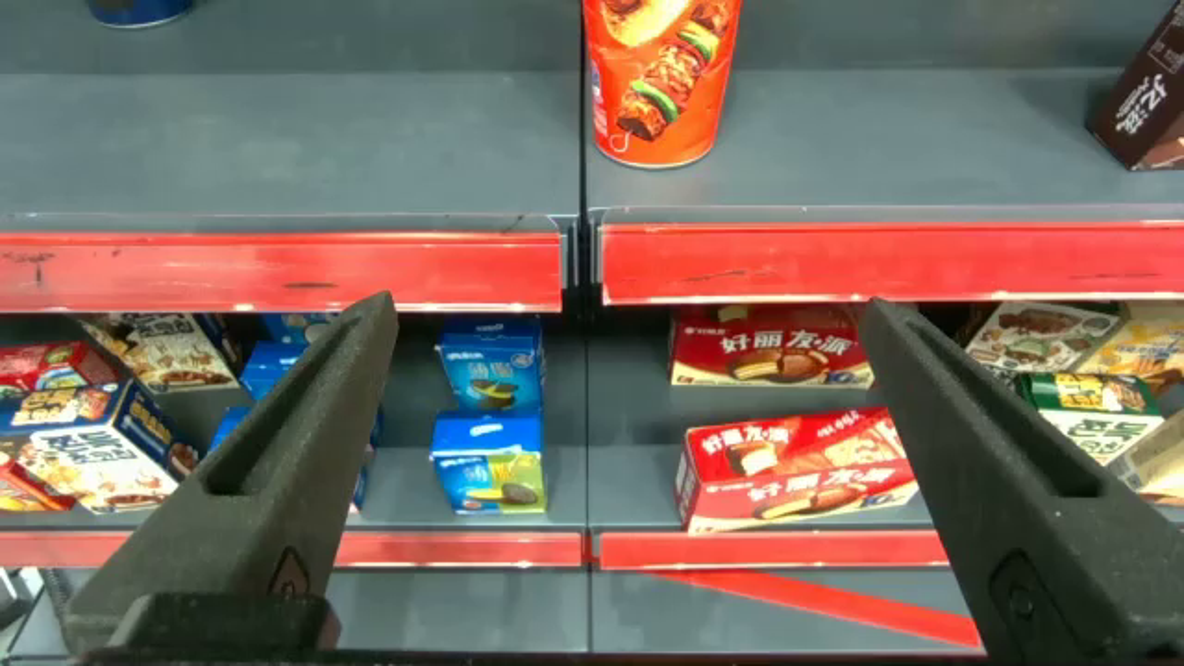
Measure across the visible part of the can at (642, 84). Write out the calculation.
Actual span ~ 6.6 cm
Opposite edges: (591, 84), (726, 84)
Apparent span = 726 - 591 = 135 px
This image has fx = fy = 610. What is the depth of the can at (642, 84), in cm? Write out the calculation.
Depth = focal length * actual span / apparent span = 610 * 6.6 / 135 = 29.8 cm
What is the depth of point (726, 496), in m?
0.548
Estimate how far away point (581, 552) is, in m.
0.630
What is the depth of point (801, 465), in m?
0.539
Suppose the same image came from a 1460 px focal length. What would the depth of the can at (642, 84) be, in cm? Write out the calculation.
Depth = focal length * actual span / apparent span = 1460 * 6.6 / 135 = 71.4 cm
